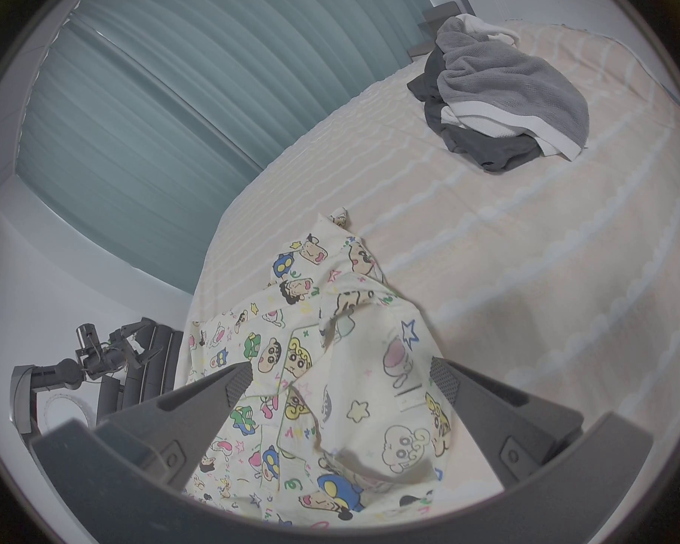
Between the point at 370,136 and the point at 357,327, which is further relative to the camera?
the point at 370,136

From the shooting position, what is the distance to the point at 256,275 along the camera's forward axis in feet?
1.37

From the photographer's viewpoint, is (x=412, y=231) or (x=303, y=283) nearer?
(x=412, y=231)

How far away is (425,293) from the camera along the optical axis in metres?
0.18

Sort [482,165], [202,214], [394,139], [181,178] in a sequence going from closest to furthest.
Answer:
[482,165] → [394,139] → [181,178] → [202,214]

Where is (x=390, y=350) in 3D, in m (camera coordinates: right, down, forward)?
(0.046, 0.072, 0.167)

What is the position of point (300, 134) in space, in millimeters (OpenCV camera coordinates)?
(-253, -893, 1078)

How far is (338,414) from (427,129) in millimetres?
463

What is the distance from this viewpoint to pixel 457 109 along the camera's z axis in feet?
0.69

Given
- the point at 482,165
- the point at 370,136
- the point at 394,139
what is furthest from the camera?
the point at 370,136

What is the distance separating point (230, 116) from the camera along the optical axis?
0.87 metres

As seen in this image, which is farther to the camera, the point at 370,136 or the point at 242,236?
the point at 242,236

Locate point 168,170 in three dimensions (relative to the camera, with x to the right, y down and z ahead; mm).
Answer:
(-1216, -713, 979)

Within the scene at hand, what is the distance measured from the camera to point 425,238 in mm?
213

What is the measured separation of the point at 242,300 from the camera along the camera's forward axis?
0.40 meters

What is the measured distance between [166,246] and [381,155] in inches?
79.38

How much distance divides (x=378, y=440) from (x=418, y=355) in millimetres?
84

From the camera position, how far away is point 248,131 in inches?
38.61

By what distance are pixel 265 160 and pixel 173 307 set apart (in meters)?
1.75

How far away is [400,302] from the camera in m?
0.18

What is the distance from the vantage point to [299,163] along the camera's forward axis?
64.4cm

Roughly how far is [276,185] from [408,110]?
0.52 meters

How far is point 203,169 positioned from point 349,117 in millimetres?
1101
